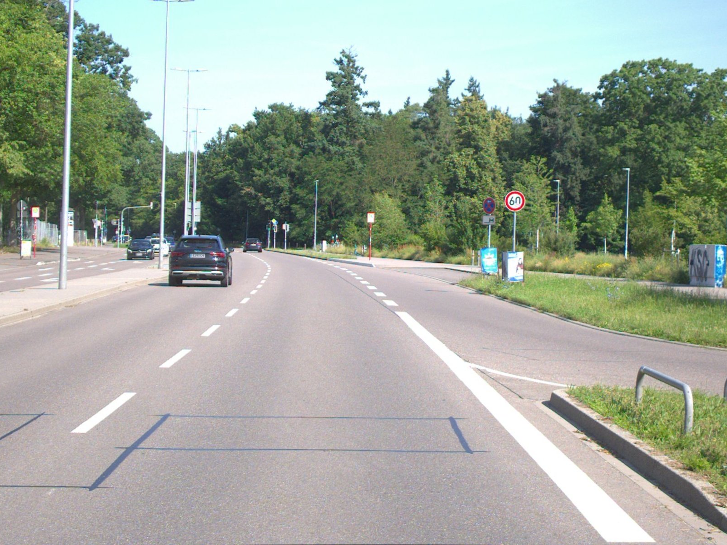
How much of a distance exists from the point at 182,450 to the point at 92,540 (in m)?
3.22

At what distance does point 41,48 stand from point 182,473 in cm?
6886

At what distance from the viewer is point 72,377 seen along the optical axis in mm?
16645

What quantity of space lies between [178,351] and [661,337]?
9.84m

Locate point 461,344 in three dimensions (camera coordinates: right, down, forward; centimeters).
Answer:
(143, 105, 2276)

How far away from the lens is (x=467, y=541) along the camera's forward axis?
8.02m

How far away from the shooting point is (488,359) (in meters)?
19.9

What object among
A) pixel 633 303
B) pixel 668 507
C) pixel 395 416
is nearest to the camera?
pixel 668 507

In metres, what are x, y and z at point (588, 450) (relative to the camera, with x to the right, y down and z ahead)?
(1.66, 1.31, 11.53)

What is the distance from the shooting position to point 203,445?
37.9ft

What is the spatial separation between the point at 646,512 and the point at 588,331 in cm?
1870

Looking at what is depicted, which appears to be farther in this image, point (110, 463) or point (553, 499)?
point (110, 463)

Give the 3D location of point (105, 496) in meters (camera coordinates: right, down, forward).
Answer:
(-1.54, 1.32, 9.27)

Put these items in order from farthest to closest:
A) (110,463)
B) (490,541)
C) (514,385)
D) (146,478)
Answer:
(514,385) > (110,463) > (146,478) > (490,541)

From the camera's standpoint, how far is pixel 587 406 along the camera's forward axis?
13443mm

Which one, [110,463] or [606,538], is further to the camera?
[110,463]

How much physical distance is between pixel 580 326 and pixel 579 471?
18.6 metres

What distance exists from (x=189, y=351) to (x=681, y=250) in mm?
47622

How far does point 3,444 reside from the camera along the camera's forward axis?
1147 cm

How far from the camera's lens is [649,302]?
3252 cm

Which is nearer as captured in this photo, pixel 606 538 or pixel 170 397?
pixel 606 538

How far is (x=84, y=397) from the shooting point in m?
14.5

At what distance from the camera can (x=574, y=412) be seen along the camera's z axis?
14.0 m
